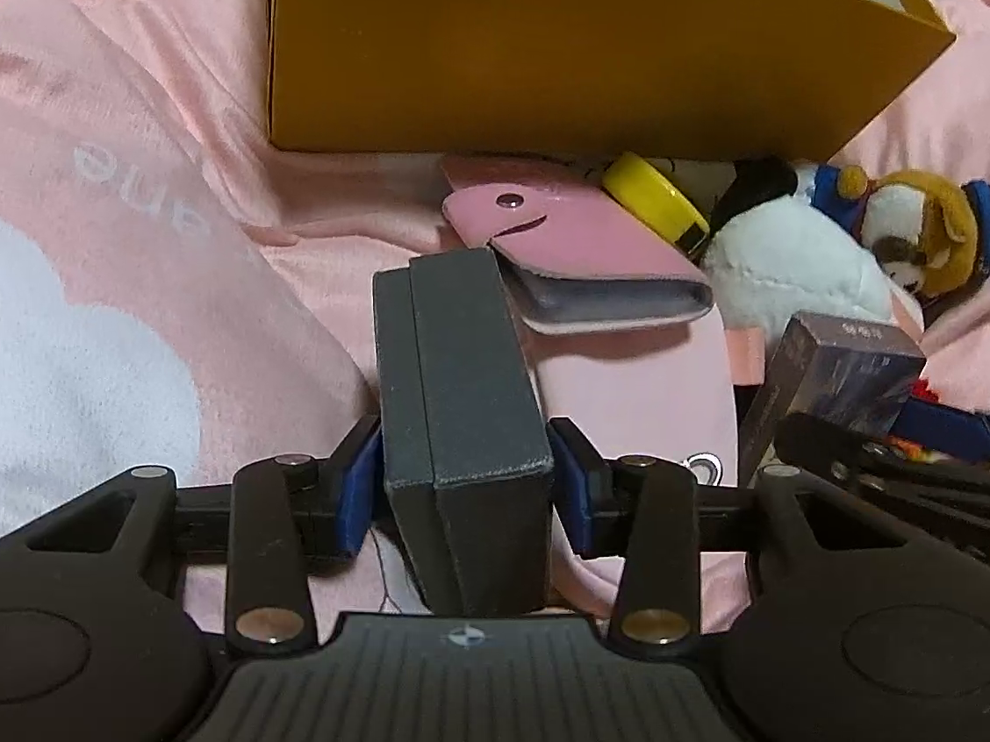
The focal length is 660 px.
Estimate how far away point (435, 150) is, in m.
0.249
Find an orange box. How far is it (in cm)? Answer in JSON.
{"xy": [551, 62], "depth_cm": 21.4}
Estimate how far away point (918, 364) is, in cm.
19.4
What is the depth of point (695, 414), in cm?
20.7
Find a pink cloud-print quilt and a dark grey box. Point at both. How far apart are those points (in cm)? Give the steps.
Pink cloud-print quilt: pixel (25, 62), depth ~ 14.7 cm
Dark grey box: pixel (463, 395), depth ~ 12.8 cm
Gap in the image plane ~ 14.9 cm
Depth gap = 14.7 - 12.8 = 1.9 cm
Distance = sqrt(gap in the image plane**2 + depth gap**2) = sqrt(14.9**2 + 1.9**2) = 15.0 cm
